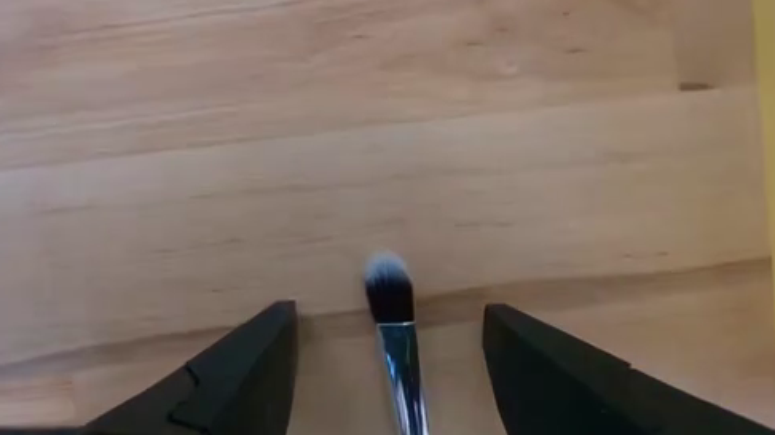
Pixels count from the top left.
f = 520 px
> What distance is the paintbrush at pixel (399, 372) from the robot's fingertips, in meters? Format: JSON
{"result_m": 0.011}
